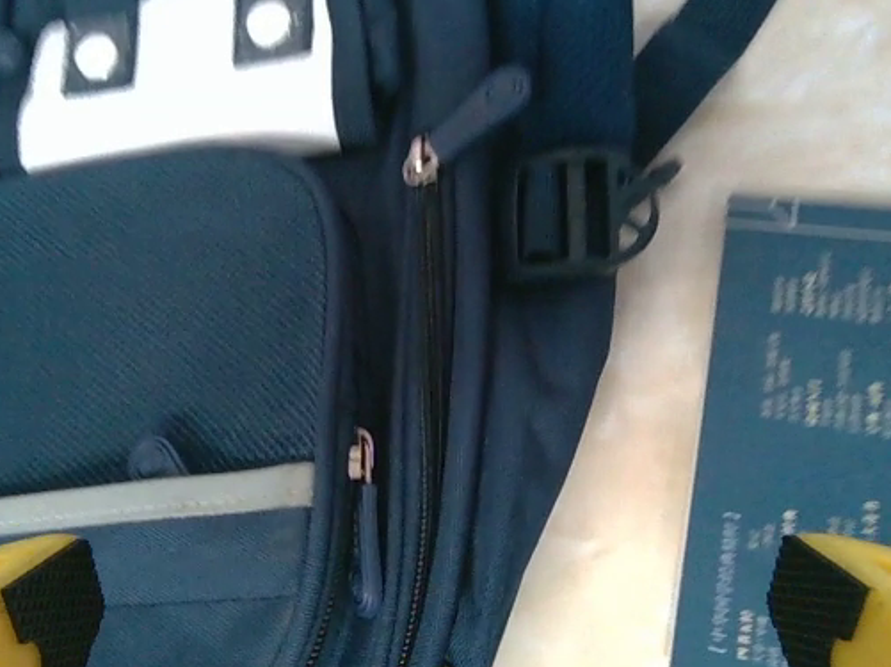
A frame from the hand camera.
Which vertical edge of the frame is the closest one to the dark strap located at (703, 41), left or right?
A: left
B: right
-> B
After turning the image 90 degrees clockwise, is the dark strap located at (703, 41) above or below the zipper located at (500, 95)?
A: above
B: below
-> B
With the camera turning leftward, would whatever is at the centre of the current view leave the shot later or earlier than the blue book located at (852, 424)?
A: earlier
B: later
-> B
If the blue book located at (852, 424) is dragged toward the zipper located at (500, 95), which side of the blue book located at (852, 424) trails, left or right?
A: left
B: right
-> B
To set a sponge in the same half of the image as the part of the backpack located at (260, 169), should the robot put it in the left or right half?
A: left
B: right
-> A
